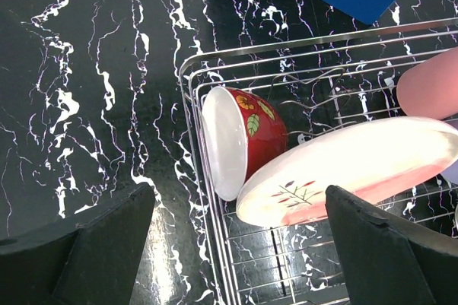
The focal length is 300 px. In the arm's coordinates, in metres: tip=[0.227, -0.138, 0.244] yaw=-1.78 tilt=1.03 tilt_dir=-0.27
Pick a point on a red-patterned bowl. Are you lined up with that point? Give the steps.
Red-patterned bowl: at (246, 134)
Where the gripper would land, going straight down: (226, 194)
Error right in the picture ~ 0.013 m
Error up in the picture ~ 0.050 m
Picture right, in the arm's axes = (cos(yaw), sin(yaw)) = (cos(-1.78), sin(-1.78)) = (-0.208, -0.978)
Picture up, in the arm's axes = (-sin(yaw), cos(yaw)) = (0.978, -0.208)
Move = error right * picture right + error up * picture up = 0.013 * (-0.208, -0.978) + 0.050 * (0.978, -0.208) = (0.046, -0.023) m
Goal = tip + move = (0.227, -0.138) + (0.046, -0.023) = (0.273, -0.161) m
Length of the move = sqrt(0.046**2 + (-0.023)**2) = 0.051 m
Lined up (within 0.02 m)? 0.051 >= 0.02, so no
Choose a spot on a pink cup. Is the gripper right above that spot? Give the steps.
Pink cup: at (445, 84)
Where the gripper would land, going straight down: (226, 194)
Error right in the picture ~ 0.235 m
Error up in the picture ~ 0.119 m
Picture right, in the arm's axes = (cos(yaw), sin(yaw)) = (cos(-1.78), sin(-1.78)) = (-0.208, -0.978)
Picture up, in the arm's axes = (-sin(yaw), cos(yaw)) = (0.978, -0.208)
Move = error right * picture right + error up * picture up = 0.235 * (-0.208, -0.978) + 0.119 * (0.978, -0.208) = (0.068, -0.255) m
Goal = tip + move = (0.227, -0.138) + (0.068, -0.255) = (0.295, -0.393) m
Length of the move = sqrt(0.068**2 + (-0.255)**2) = 0.264 m
Lined up (within 0.02 m)? 0.264 >= 0.02, so no
